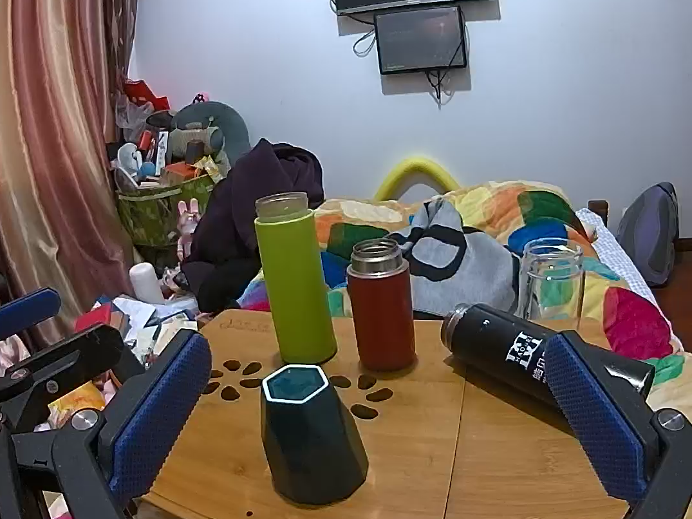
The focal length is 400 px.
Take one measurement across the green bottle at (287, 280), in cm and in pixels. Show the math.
True size ≈ 6.0 cm
Edges: (266, 284), (322, 274)
Apparent size = sqrt((322 - 266)^2 + (284 - 274)^2) = 57 px
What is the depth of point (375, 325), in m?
0.377
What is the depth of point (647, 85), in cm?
150.7
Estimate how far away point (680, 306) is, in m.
1.311
